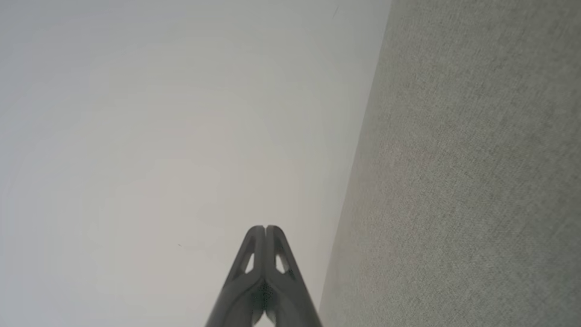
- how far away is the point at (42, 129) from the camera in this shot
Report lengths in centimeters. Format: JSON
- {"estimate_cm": 46.8}
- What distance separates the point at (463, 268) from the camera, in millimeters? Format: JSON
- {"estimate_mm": 182}
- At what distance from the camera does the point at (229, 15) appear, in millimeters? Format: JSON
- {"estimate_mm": 473}
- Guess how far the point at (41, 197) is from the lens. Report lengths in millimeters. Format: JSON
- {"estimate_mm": 512}
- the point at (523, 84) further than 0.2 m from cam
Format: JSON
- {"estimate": false}
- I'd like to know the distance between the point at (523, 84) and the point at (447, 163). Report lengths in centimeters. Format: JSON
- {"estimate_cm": 6.5}
